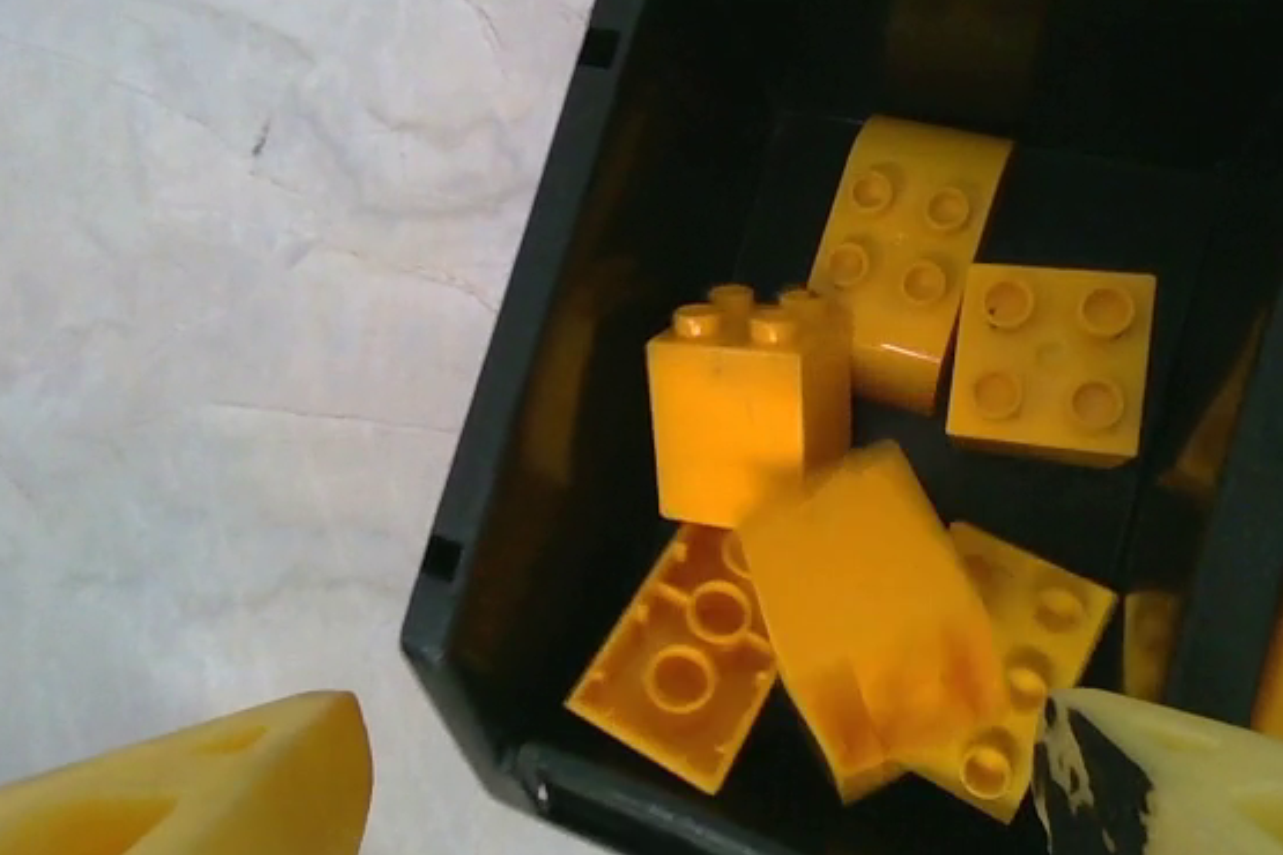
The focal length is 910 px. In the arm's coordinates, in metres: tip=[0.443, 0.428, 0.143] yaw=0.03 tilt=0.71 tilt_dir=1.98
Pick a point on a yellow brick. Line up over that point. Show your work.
Yellow brick: pixel (678, 682)
Going straight down, the gripper lands at: (810, 674)
Gap right in the image ≈ -0.027 m
Gap up in the image ≈ -0.004 m
Image right, in the arm's axes = (cos(yaw), sin(yaw)) = (cos(0.03), sin(0.03)) = (1.000, 0.030)
Image up, in the arm's axes = (-sin(yaw), cos(yaw)) = (-0.030, 1.000)
Move = gap right * image right + gap up * image up = -0.027 * (1.000, 0.030) + (-0.004) * (-0.030, 1.000) = (-0.027, -0.005) m
Goal = tip + move = (0.443, 0.428) + (-0.027, -0.005) = (0.416, 0.423) m
Distance to move = sqrt((-0.027)^2 + (-0.005)^2) = 0.027 m
Already lined up (within 0.02 m)? 0.027 >= 0.02, so no
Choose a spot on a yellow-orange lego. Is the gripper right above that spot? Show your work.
Yellow-orange lego: pixel (918, 183)
Going straight down, the gripper lands at: (810, 674)
Gap right in the image ≈ 0.021 m
Gap up in the image ≈ 0.096 m
Image right, in the arm's axes = (cos(yaw), sin(yaw)) = (cos(0.03), sin(0.03)) = (1.000, 0.030)
Image up, in the arm's axes = (-sin(yaw), cos(yaw)) = (-0.030, 1.000)
Move = gap right * image right + gap up * image up = 0.021 * (1.000, 0.030) + 0.096 * (-0.030, 1.000) = (0.018, 0.097) m
Goal = tip + move = (0.443, 0.428) + (0.018, 0.097) = (0.461, 0.525) m
Distance to move = sqrt(0.018^2 + 0.097^2) = 0.099 m
Lined up (within 0.02 m)? 0.099 >= 0.02, so no
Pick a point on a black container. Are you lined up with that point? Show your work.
Black container: pixel (1200, 63)
Going straight down, the gripper lands at: (810, 674)
Gap right in the image ≈ 0.069 m
Gap up in the image ≈ 0.099 m
Image right, in the arm's axes = (cos(yaw), sin(yaw)) = (cos(0.03), sin(0.03)) = (1.000, 0.030)
Image up, in the arm's axes = (-sin(yaw), cos(yaw)) = (-0.030, 1.000)
Move = gap right * image right + gap up * image up = 0.069 * (1.000, 0.030) + 0.099 * (-0.030, 1.000) = (0.066, 0.101) m
Goal = tip + move = (0.443, 0.428) + (0.066, 0.101) = (0.509, 0.529) m
Distance to move = sqrt(0.066^2 + 0.101^2) = 0.121 m
Lined up (within 0.02 m)? 0.121 >= 0.02, so no
